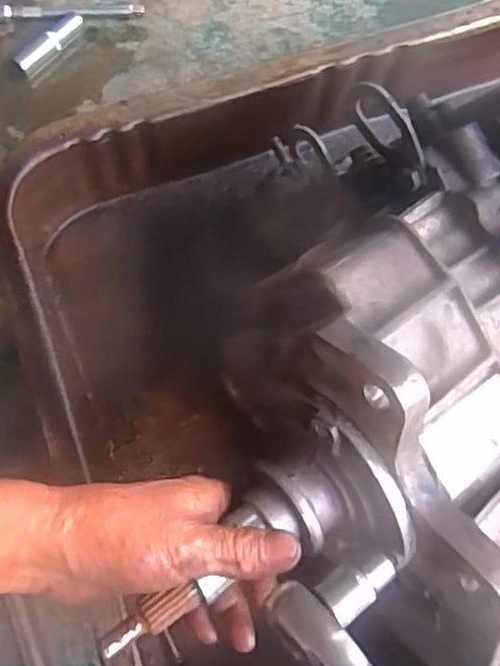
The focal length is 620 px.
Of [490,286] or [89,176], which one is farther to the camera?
[89,176]

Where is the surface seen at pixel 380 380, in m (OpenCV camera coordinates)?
(0.057, 0.020, 0.281)

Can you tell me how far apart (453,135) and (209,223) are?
230 millimetres

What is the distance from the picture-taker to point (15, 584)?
0.980 feet

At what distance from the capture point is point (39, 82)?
1.867 feet

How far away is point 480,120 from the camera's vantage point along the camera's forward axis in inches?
13.00

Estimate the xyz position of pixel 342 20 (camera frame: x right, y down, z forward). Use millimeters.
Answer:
(96, -322, 612)

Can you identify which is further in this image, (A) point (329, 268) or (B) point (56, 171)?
(B) point (56, 171)

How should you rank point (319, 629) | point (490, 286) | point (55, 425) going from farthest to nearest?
point (55, 425) → point (490, 286) → point (319, 629)

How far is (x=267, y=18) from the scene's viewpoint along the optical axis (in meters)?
0.601

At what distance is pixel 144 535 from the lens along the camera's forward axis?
0.957 feet

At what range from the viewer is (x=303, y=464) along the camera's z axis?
33.4 centimetres

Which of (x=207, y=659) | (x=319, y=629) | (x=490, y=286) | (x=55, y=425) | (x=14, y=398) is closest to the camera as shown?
(x=319, y=629)

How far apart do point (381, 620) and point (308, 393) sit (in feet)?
0.516

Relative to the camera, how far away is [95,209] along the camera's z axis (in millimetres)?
528

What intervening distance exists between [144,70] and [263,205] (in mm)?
201

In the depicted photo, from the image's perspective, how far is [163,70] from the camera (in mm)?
578

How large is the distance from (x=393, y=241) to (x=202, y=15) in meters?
0.394

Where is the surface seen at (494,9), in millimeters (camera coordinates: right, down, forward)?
(205, -272, 503)

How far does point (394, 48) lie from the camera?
0.491m

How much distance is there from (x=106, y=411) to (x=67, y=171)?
189 mm

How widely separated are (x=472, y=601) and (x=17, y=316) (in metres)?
0.308

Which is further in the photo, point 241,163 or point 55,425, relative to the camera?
point 241,163
